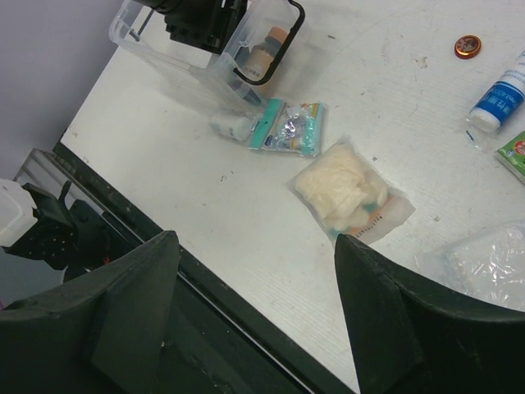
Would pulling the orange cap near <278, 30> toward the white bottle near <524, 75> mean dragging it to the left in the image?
no

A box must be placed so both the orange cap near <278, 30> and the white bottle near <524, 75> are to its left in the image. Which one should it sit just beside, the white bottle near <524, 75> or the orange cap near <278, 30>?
the white bottle

